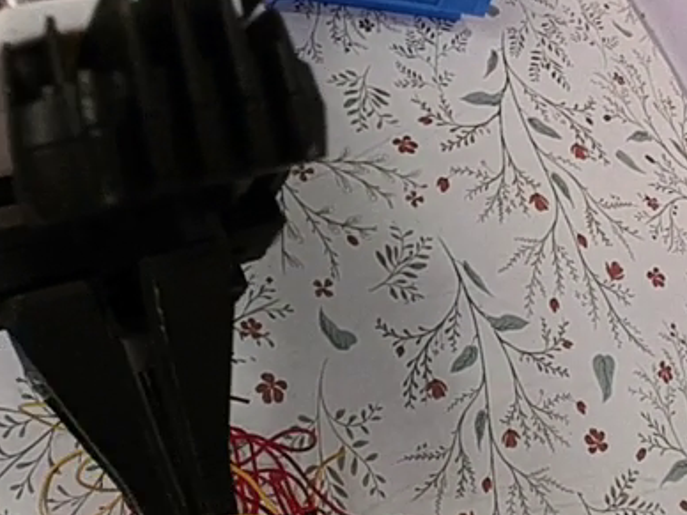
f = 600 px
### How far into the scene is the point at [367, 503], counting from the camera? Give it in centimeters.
29.8 cm

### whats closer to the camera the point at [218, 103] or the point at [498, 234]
the point at [218, 103]

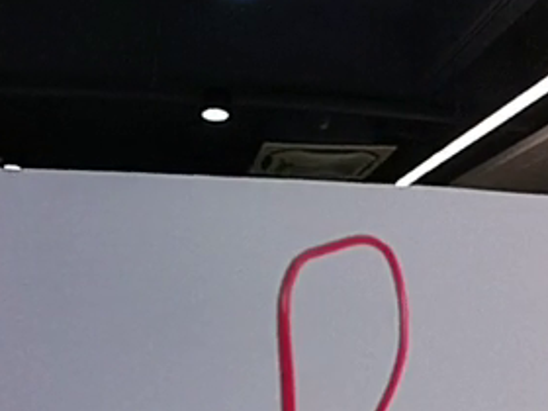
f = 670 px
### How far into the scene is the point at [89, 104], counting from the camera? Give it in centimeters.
376.9 cm

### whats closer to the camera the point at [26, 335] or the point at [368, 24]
the point at [26, 335]

